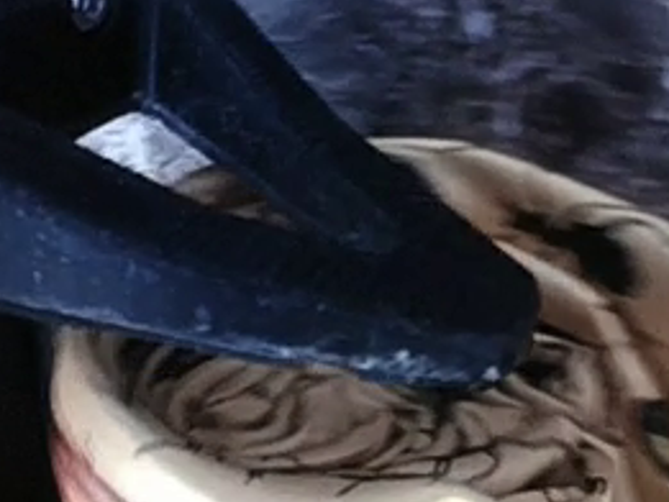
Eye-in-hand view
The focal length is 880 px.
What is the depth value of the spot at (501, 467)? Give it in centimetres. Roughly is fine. 8
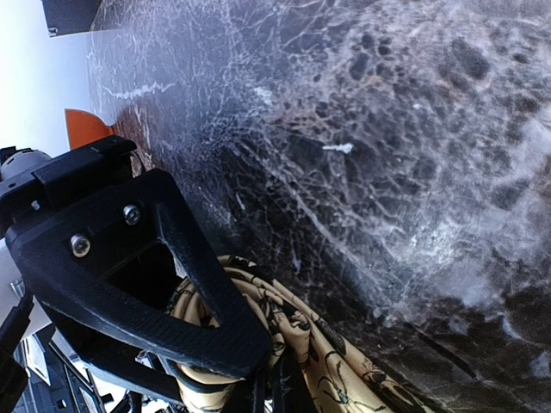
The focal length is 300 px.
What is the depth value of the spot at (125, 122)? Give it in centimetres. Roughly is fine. 24
